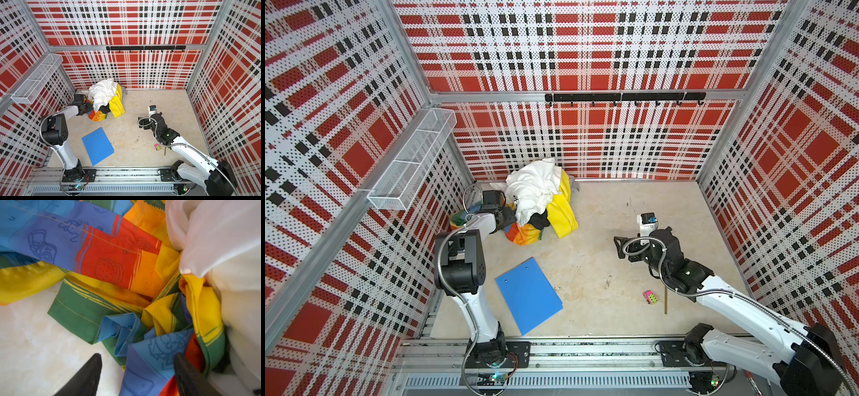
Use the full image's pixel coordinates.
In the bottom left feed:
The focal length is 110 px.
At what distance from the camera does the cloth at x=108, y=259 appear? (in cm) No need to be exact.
12 centimeters
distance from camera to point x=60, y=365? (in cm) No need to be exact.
13 centimeters
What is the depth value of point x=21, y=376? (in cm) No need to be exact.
12 centimeters
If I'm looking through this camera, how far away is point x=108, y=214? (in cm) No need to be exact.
13 centimeters
